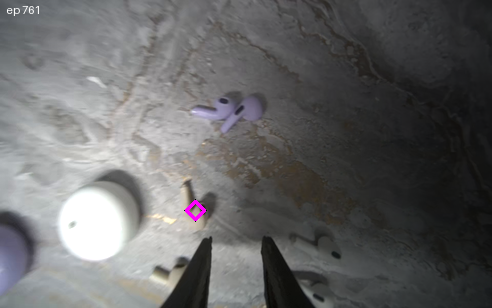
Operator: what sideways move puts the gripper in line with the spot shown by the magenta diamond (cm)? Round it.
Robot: 3 to the left
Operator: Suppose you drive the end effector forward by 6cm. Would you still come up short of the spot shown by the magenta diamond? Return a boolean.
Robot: False
